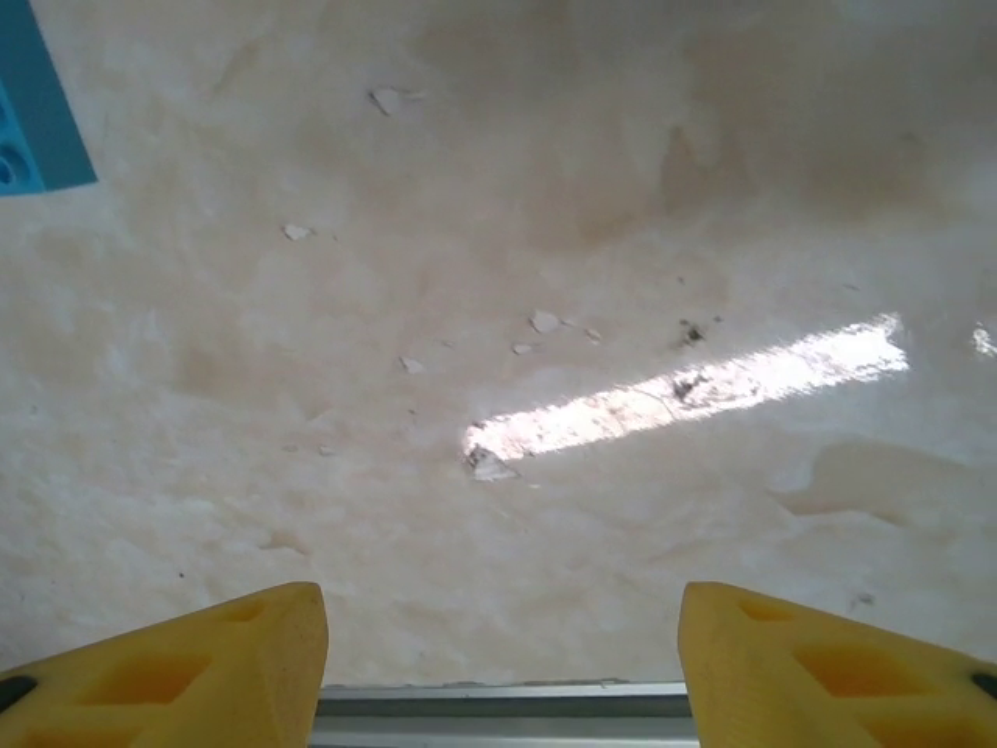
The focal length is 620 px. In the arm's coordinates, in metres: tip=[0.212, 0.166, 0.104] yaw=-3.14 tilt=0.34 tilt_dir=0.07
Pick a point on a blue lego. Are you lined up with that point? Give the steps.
Blue lego: at (42, 151)
Where the gripper would land: (614, 359)
Offset right in the image ≈ -0.178 m
Offset up in the image ≈ 0.051 m
Image right, in the arm's axes = (cos(yaw), sin(yaw)) = (cos(-3.14), sin(-3.14)) = (-1.000, -0.002)
Image up, in the arm's axes = (-sin(yaw), cos(yaw)) = (0.002, -1.000)
Move = offset right × image right + offset up × image up = -0.178 × (-1.000, -0.002) + 0.051 × (0.002, -1.000) = (0.178, -0.051) m
Target = tip + move = (0.212, 0.166) + (0.178, -0.051) = (0.390, 0.115) m
Distance to move = √(0.178² + (-0.051)²) = 0.185 m
Lined up (within 0.02 m)? 0.185 ≥ 0.02, so no
